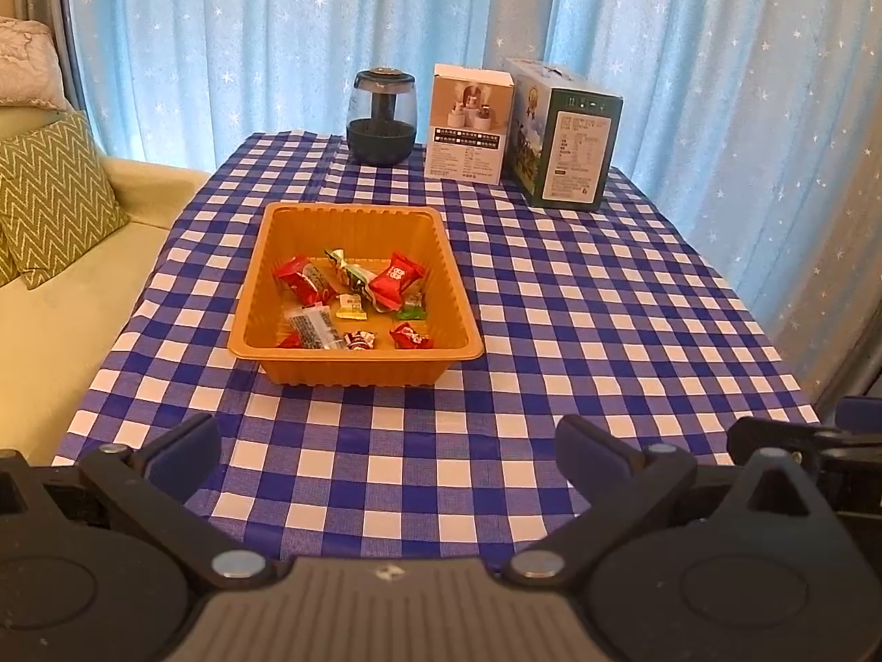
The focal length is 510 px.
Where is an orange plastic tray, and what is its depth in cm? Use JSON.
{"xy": [369, 232], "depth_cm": 63.2}
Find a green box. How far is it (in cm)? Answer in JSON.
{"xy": [563, 128], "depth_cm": 72.8}
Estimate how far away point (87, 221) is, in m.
1.181
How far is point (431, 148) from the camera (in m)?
0.846
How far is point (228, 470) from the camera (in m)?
0.382
